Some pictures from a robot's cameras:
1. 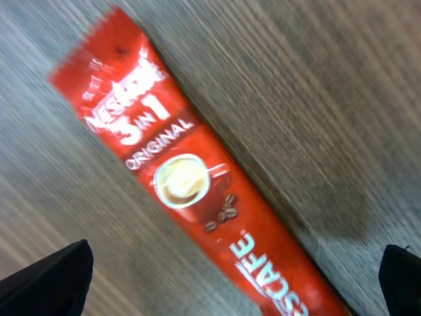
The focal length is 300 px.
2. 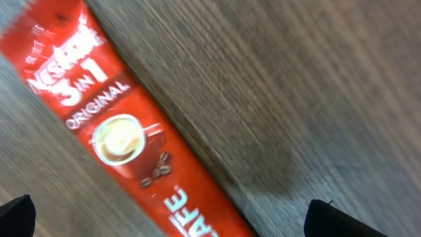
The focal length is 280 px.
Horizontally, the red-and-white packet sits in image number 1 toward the left.
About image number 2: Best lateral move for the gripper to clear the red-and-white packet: right.
